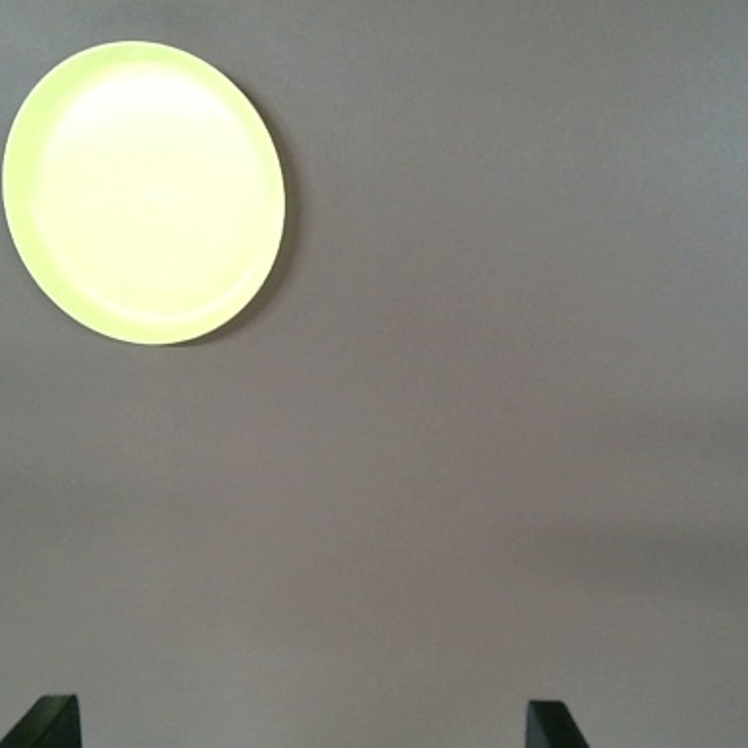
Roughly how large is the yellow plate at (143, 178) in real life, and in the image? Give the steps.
Actual size ≈ 18.5 cm
Edges: (37, 85), (249, 298)
Size in the image = sqrt((249 - 37)^2 + (298 - 85)^2) = 301 px
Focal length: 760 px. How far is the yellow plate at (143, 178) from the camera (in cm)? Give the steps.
Depth = focal length * actual size / size in the image = 760 * 18.5 / 301 = 46.7 cm
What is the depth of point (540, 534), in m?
0.54
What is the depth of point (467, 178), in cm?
47.7
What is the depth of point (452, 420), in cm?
52.3
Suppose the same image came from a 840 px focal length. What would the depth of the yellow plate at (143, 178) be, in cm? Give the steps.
Depth = focal length * actual size / size in the image = 840 * 18.5 / 301 = 51.6 cm
